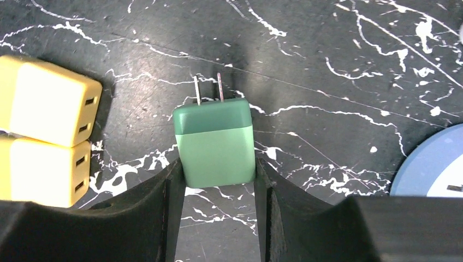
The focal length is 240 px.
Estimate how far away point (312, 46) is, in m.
0.150
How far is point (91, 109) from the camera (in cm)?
14.6
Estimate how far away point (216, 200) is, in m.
0.175
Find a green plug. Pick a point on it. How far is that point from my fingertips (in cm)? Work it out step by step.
Where the fingertips would meet: pixel (219, 161), depth ≈ 14.9 cm
Green plug: pixel (213, 124), depth ≈ 12.2 cm
Ahead = object depth - fingertip depth = 12.2 - 14.9 = -2.7 cm
Right of the fingertips ≈ -0.2 cm
Down from the fingertips ≈ -2.2 cm
Total distance = √(ahead² + right² + down²) = √((-2.7)² + (-0.2)² + (-2.2)²) = 3.5 cm
